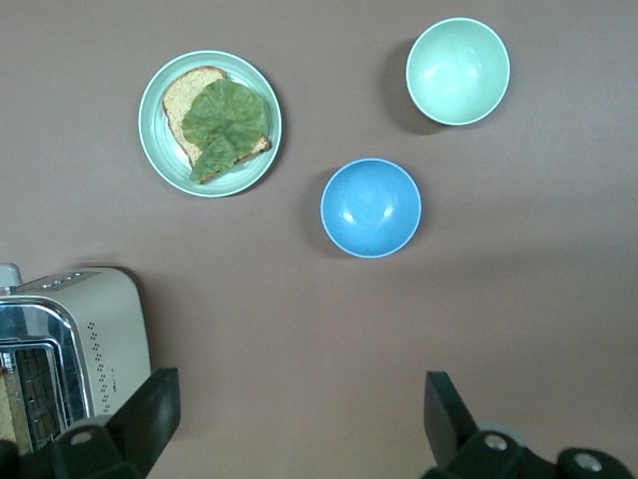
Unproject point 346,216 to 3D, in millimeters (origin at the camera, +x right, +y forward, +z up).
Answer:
(40, 599, 33)

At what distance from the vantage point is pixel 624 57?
1.892 feet

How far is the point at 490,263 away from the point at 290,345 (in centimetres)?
33.0

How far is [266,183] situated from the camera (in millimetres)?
616

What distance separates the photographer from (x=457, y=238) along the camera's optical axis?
620 millimetres

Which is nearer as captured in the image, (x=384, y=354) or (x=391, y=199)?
(x=391, y=199)

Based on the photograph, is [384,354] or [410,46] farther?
[384,354]

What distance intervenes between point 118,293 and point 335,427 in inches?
15.28

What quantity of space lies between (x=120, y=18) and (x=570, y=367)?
2.779 ft

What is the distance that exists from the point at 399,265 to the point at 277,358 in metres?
0.24

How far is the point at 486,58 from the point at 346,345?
457 millimetres

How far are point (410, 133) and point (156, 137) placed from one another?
362mm

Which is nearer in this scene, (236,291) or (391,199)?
(391,199)

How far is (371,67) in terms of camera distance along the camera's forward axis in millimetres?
588

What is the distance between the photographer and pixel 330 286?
0.64m

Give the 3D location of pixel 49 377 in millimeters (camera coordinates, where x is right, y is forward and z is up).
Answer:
(-311, 486, -158)

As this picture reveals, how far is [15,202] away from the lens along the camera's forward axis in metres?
0.63

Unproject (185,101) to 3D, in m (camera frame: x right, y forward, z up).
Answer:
(-0.184, 0.579, 0.190)

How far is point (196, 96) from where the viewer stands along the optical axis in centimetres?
57.5

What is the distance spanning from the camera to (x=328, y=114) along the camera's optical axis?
1.968ft

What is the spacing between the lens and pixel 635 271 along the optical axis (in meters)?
0.62
